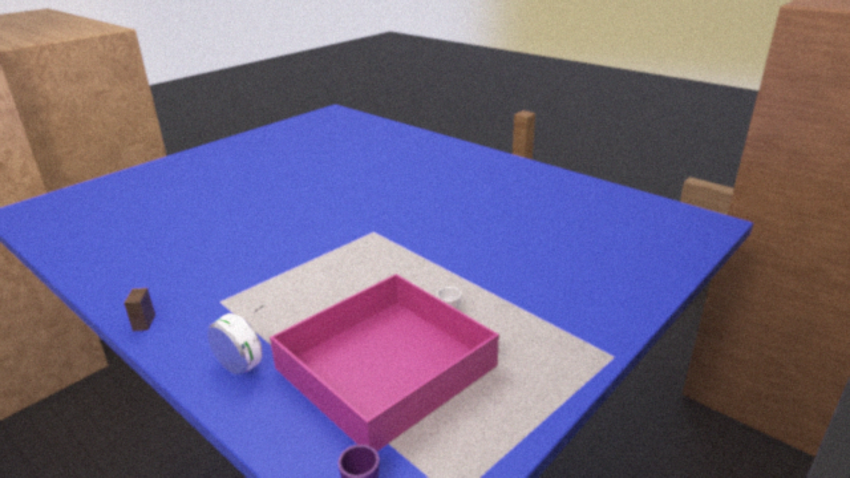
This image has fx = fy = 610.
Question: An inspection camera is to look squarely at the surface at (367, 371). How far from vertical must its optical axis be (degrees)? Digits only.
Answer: 0

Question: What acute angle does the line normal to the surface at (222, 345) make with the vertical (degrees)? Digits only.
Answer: 90

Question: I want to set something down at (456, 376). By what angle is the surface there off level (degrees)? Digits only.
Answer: 90

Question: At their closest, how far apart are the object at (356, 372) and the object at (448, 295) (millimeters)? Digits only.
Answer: 35

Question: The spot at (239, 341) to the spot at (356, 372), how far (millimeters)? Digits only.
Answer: 169

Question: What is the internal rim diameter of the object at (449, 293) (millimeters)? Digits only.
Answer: 38

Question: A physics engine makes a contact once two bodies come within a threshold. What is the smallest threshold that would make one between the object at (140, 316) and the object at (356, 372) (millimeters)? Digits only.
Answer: 243

